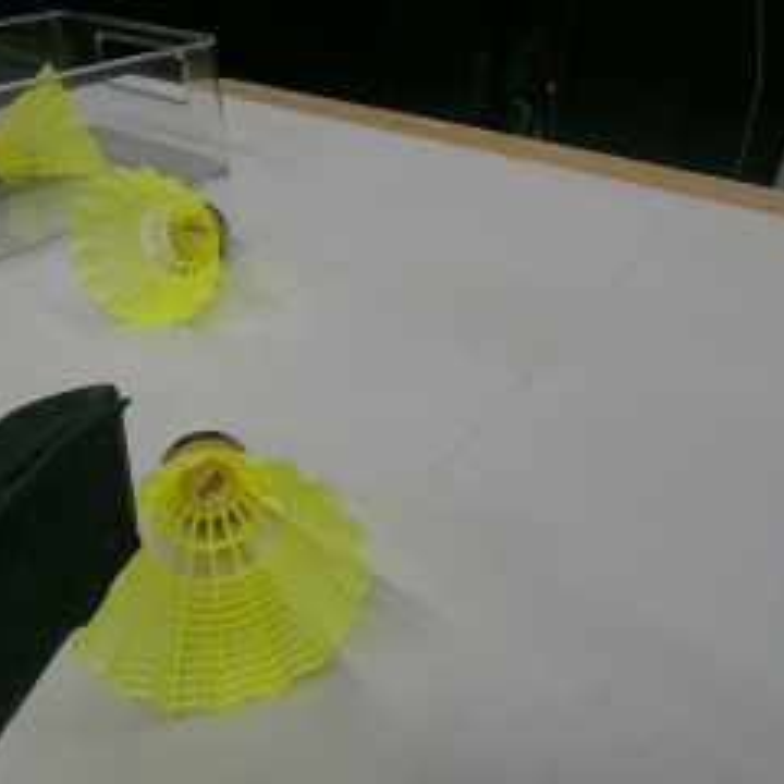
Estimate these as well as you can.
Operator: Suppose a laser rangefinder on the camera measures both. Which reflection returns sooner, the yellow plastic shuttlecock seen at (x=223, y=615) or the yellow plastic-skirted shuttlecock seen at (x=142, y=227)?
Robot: the yellow plastic shuttlecock
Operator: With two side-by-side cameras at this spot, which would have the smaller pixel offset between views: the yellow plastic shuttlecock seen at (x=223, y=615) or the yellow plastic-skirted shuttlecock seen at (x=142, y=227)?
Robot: the yellow plastic-skirted shuttlecock
